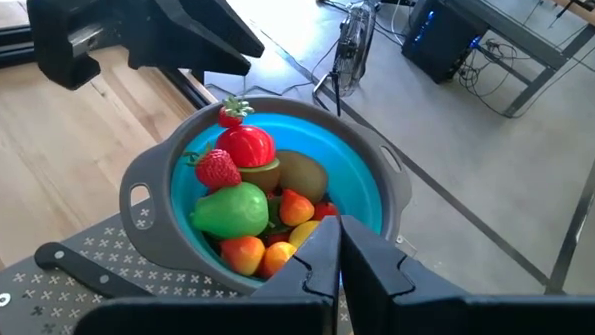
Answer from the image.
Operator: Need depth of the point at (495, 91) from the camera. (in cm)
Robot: Its depth is about 284.6 centimeters.
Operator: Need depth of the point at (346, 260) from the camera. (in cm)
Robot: Its depth is about 8.8 centimeters.
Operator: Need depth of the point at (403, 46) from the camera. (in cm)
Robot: Its depth is about 280.0 centimeters.
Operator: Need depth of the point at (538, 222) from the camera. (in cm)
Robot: Its depth is about 195.0 centimeters.
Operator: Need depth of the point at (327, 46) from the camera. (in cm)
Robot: Its depth is about 255.5 centimeters.
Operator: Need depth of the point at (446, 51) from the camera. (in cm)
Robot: Its depth is about 251.7 centimeters.
